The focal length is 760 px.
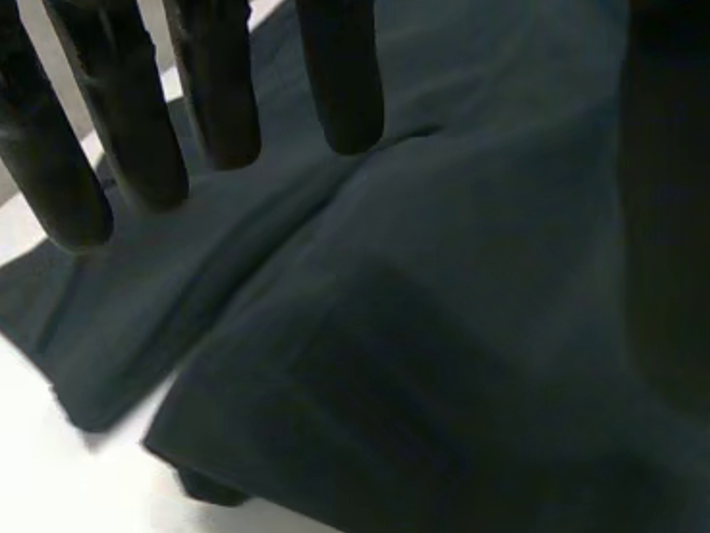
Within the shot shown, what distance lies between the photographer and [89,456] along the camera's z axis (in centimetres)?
44.8

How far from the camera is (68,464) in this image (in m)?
0.448

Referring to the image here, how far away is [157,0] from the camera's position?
2.601 ft

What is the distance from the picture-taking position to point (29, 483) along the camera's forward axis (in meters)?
0.445

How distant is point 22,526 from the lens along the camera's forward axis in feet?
1.385
